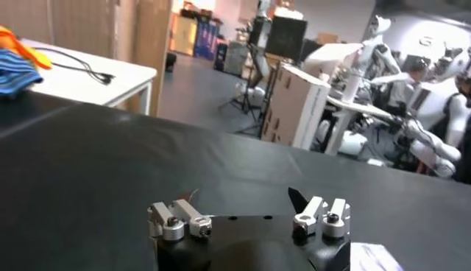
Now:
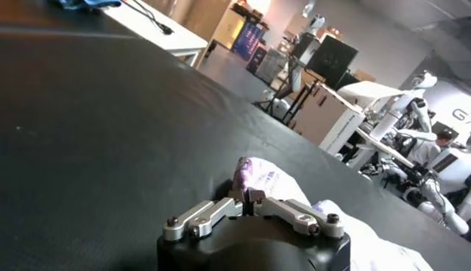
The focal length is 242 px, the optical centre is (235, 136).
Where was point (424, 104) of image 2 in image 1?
[386, 49]
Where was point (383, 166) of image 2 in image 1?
[367, 121]
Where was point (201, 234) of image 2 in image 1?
moved
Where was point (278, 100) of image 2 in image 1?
[252, 90]
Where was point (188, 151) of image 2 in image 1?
[133, 225]
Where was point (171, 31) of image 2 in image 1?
[111, 77]
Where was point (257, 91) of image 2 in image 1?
[230, 88]
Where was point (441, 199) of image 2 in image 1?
[426, 135]
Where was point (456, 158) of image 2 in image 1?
[429, 91]
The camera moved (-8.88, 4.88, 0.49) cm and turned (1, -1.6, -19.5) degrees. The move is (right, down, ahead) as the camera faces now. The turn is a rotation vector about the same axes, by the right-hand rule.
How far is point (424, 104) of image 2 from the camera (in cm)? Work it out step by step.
Same point in image 1: (386, 49)
Lens distortion: small
Without the rotation = (386, 49) rotated by (-1, 1.6, 19.5) degrees = (415, 109)
Disparity in x = 415 - 424 = -9 px, too small to triangulate
Estimated depth ≈ 247.8 cm
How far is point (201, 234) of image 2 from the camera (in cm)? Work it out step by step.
Same point in image 1: it moved, so can't triangulate
Estimated depth ≈ 14.7 cm
